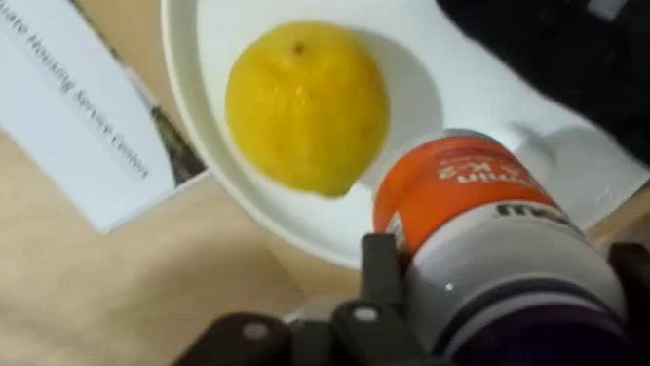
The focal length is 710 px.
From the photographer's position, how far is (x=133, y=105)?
0.368 metres

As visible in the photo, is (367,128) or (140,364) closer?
(367,128)

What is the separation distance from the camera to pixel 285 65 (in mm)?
273

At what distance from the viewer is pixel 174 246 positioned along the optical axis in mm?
416

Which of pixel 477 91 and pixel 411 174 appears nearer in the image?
pixel 411 174

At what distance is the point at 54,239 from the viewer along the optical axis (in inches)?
15.95

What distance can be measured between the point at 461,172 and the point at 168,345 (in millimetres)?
318

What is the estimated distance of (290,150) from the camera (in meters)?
0.279

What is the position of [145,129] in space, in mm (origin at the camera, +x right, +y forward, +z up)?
(-91, 375, 27)

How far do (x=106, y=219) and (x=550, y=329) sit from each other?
319 millimetres

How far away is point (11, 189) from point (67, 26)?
9.8 cm

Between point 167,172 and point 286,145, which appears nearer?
point 286,145

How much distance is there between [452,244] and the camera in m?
0.152

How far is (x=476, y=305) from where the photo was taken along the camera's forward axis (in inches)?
5.34

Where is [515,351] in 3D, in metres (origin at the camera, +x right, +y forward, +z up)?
(0.034, 0.126, -0.031)

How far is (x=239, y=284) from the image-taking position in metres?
0.434

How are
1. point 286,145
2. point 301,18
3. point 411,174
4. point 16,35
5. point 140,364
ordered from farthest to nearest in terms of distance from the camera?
point 140,364, point 16,35, point 301,18, point 286,145, point 411,174

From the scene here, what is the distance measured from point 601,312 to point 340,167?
165mm

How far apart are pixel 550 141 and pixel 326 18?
126 millimetres

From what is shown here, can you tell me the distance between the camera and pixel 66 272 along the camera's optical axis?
1.368 ft

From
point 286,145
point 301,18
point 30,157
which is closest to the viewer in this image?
point 286,145

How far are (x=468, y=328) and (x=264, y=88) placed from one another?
16.5 cm

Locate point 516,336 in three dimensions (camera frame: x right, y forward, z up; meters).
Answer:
(0.034, 0.126, -0.028)
